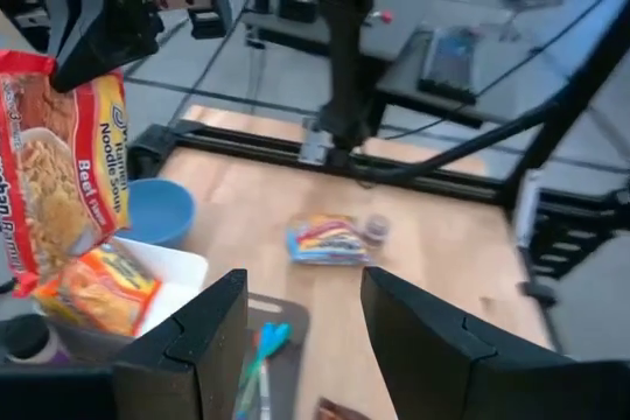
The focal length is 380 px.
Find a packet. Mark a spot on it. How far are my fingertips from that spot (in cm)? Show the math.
Where the fingertips would meet: at (301, 280), depth ≈ 11.0 cm
Packet: at (55, 133), depth ≈ 23.8 cm
Forward = object depth - fingertip depth = 23.8 - 11.0 = 12.8 cm
Right of the fingertips ≈ -14.4 cm
Down from the fingertips ≈ -7.0 cm
Straight-line distance = √(forward² + right² + down²) = √(12.8² + (-14.4)² + (-7.0)²) = 20.5 cm
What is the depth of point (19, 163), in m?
0.217
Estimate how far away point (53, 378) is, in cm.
3.5
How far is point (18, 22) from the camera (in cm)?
29.5
